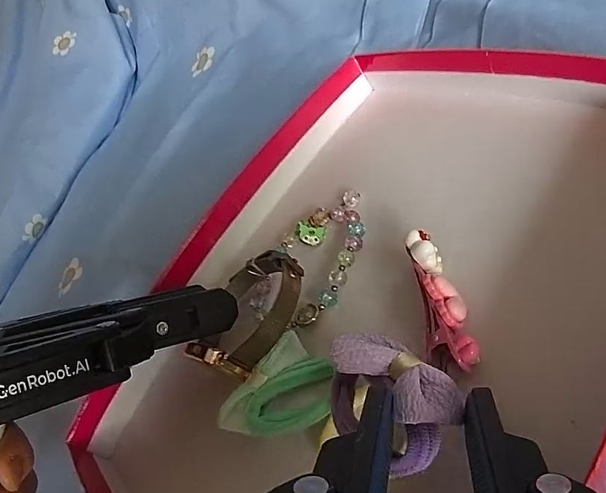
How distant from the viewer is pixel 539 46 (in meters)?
0.216

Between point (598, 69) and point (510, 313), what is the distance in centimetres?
12.4

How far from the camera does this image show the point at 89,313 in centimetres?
20.1

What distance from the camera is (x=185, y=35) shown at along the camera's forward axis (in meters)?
0.603

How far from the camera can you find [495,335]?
5.62 inches

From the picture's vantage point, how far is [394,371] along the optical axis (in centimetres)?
12.8

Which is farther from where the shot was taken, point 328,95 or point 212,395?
point 328,95

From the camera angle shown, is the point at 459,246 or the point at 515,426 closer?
the point at 515,426

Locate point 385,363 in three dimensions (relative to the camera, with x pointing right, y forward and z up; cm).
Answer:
(2.4, 13.1, -3.5)

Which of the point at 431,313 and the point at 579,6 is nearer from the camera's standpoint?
the point at 431,313

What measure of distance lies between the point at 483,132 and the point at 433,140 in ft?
0.089

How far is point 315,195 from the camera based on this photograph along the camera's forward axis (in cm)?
24.8

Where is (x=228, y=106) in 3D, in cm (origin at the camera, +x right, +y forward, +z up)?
(-7.9, 43.5, 13.7)

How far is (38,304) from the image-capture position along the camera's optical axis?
0.474m

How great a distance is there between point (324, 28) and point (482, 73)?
0.250 metres

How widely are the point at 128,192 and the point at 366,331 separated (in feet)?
1.212

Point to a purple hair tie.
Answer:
(402,378)

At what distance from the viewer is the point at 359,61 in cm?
27.5
